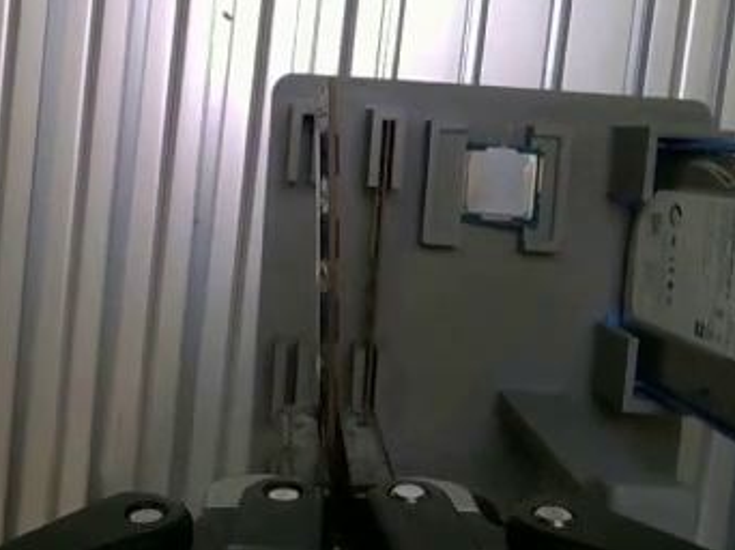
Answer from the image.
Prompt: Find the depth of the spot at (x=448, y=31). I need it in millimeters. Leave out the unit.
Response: 400

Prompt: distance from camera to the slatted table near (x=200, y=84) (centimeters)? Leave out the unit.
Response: 39.1

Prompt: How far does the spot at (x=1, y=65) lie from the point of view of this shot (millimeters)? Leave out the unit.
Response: 378

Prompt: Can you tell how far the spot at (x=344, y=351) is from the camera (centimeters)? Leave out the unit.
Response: 40.3

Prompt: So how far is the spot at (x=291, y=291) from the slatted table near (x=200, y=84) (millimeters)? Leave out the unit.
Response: 107

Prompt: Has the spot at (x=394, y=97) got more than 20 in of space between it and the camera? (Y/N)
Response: N

